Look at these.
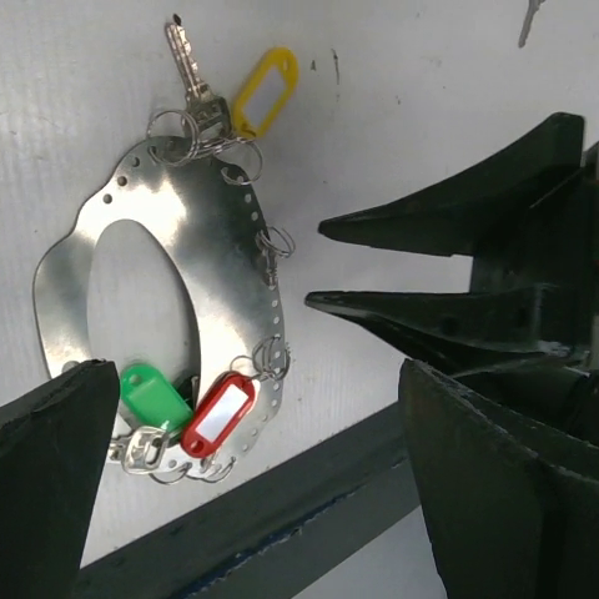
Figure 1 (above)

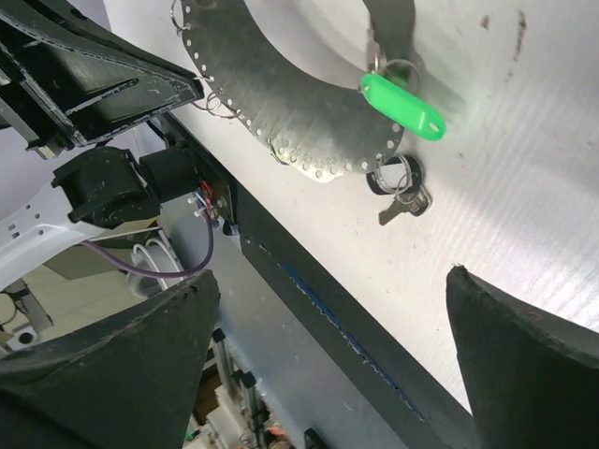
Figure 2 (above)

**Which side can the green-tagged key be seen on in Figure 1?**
Left

